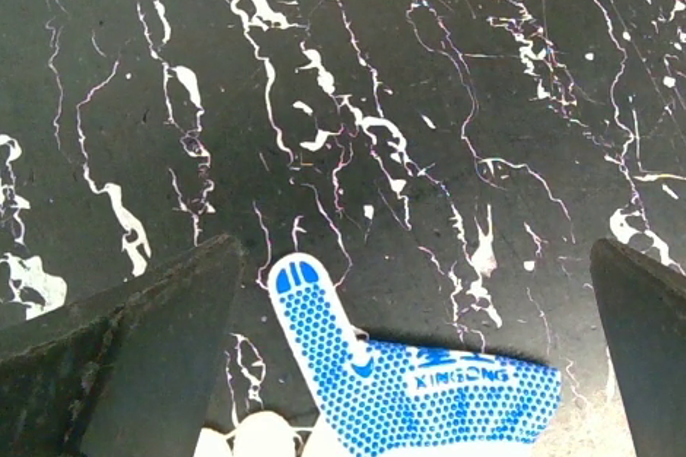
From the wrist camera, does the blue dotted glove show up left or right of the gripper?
left

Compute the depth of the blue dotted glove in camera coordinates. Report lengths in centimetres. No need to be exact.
27 cm

